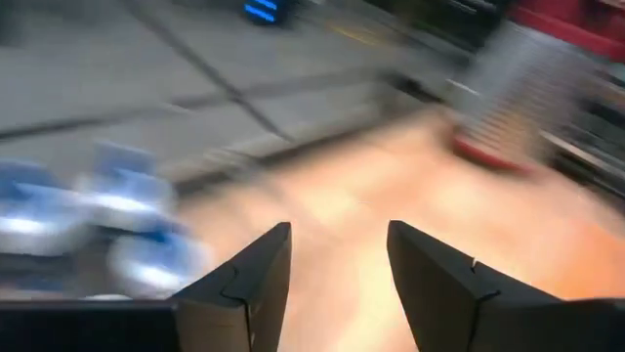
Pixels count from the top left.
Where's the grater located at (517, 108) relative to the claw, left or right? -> Right.
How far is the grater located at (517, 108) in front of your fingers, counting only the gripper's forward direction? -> 35.6 cm.
